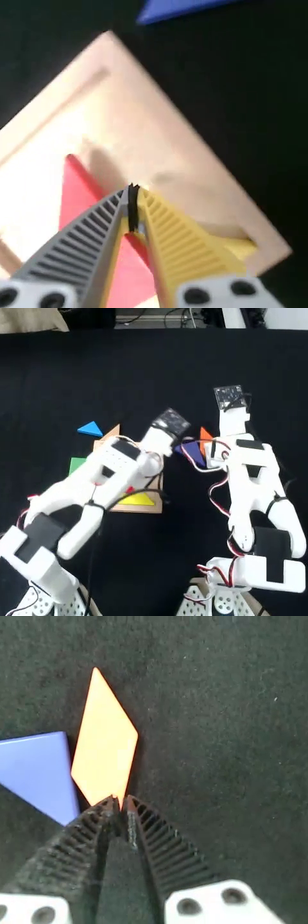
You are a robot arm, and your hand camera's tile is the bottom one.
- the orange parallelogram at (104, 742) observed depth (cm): 13.4
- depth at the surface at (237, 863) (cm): 15.1
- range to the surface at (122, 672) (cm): 13.6
